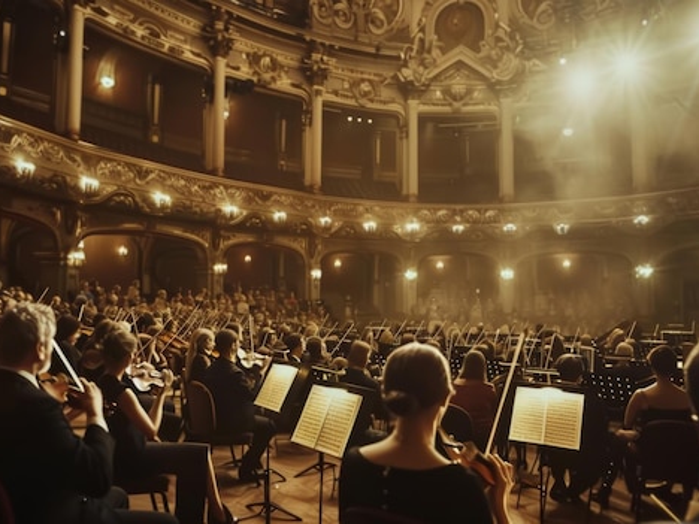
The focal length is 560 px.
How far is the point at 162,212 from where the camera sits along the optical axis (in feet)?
51.1

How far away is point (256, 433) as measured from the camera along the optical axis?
5.33m

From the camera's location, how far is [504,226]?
860 inches

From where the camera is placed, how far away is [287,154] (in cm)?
2271

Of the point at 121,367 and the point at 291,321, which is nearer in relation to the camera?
the point at 121,367

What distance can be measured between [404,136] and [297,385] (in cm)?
1901

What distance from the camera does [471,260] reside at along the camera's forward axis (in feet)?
79.2

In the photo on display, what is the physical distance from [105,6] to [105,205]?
18.8 feet

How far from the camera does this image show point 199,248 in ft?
57.1

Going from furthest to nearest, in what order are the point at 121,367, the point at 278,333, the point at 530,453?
the point at 278,333, the point at 530,453, the point at 121,367

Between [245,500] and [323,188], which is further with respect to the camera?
[323,188]

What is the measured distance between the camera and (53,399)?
226 cm

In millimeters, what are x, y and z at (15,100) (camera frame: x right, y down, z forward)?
(-9234, -4462, 14890)

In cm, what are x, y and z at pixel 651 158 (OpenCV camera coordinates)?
(1098, -376, 2107)

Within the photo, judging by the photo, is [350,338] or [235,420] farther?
[350,338]

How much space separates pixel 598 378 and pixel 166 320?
877 centimetres

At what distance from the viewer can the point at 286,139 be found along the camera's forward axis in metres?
22.7

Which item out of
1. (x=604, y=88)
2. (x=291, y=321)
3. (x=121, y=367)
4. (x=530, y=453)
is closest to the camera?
(x=121, y=367)

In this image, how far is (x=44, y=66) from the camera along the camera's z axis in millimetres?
15952

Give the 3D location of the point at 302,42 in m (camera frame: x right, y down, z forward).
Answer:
(-1.77, -8.15, 20.65)

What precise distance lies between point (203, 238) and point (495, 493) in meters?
16.0

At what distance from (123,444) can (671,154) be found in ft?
76.4

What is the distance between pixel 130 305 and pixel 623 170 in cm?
1890
